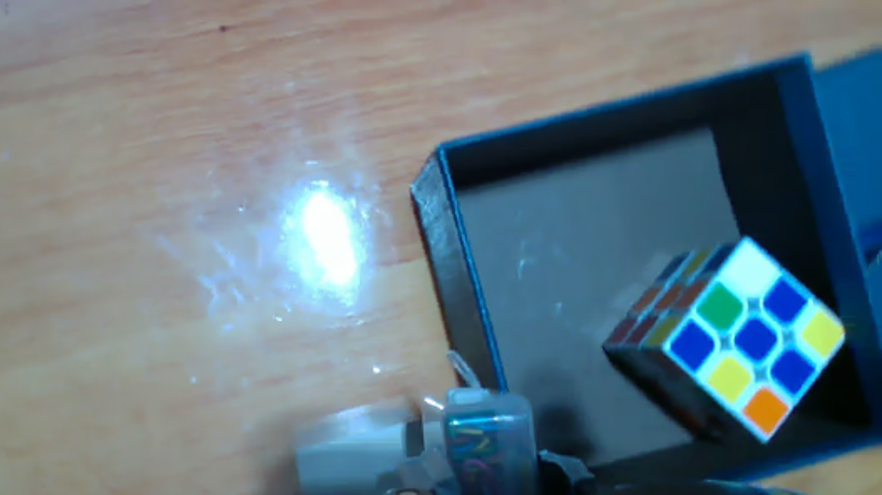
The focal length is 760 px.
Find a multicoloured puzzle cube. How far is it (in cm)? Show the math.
Location: (727, 333)
Edges: (657, 279), (804, 392)
Size in the image = sqrt((804 - 657)**2 + (392 - 279)**2) = 185 px
True size ~ 7.4 cm
Distance = focal length * true size / size in the image = 760 * 7.4 / 185 = 30.4 cm
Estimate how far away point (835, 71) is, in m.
0.325
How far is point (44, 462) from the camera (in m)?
0.326
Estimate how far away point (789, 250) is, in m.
0.318
